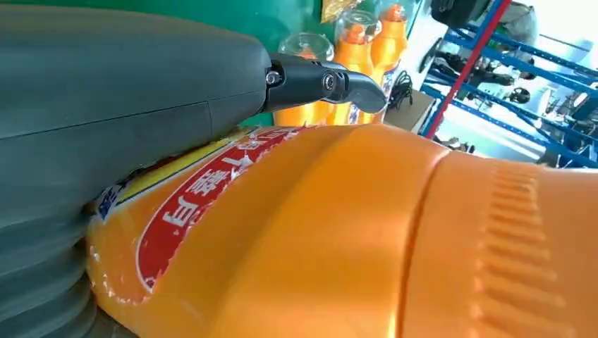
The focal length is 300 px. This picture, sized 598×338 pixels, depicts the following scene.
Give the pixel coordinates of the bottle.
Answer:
(367, 233)

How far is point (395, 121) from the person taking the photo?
98.7 centimetres
